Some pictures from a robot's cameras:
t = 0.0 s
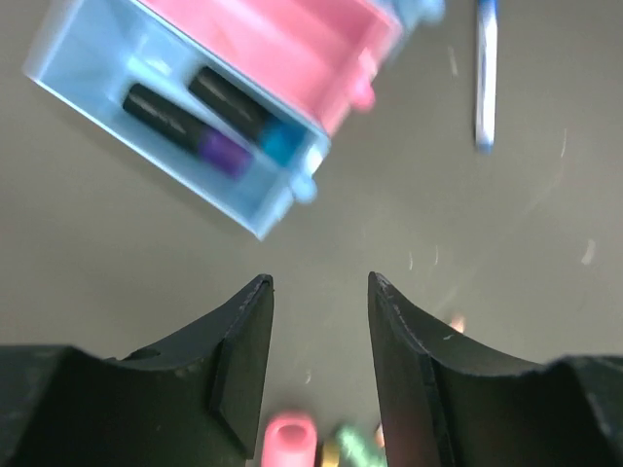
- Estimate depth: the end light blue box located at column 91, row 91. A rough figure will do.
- Roughly 27 centimeters
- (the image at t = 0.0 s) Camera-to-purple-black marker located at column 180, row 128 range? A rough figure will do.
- Roughly 28 centimeters
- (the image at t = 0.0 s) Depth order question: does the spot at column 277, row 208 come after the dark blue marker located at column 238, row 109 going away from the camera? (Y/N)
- N
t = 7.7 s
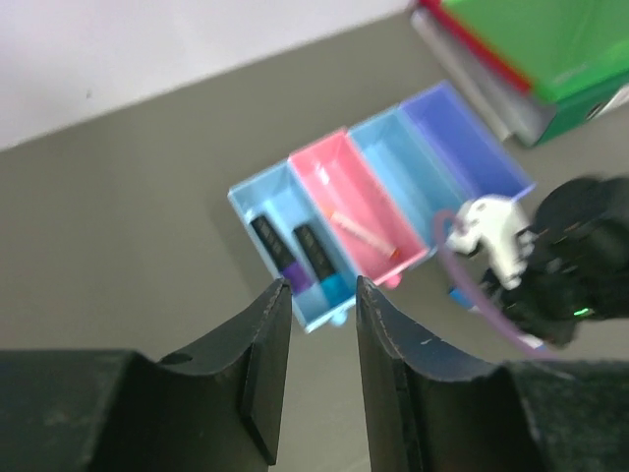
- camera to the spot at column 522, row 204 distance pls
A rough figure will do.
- Roughly 51 centimeters
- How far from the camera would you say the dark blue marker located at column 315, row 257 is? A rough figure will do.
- Roughly 45 centimeters
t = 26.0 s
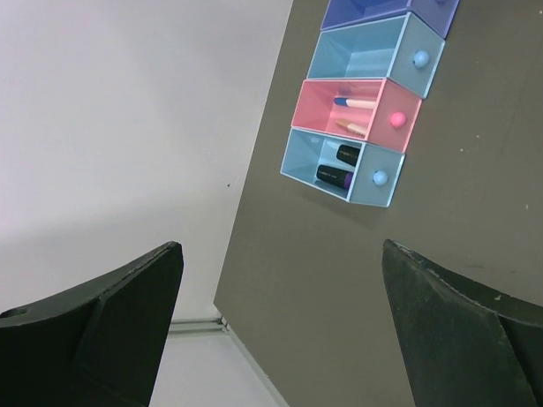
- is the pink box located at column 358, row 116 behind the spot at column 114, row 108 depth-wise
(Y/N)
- N
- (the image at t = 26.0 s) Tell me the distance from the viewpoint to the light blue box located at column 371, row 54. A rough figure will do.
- Roughly 51 centimeters
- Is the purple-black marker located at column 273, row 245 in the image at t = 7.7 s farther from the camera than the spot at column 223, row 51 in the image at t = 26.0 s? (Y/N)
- N
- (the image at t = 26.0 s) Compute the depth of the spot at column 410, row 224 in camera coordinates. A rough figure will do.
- Roughly 42 centimeters
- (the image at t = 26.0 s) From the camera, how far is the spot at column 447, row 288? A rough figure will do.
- Roughly 9 centimeters
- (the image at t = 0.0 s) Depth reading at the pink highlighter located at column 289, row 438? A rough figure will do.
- Roughly 30 centimeters
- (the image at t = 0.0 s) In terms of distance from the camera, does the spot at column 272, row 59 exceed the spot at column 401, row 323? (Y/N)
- Y
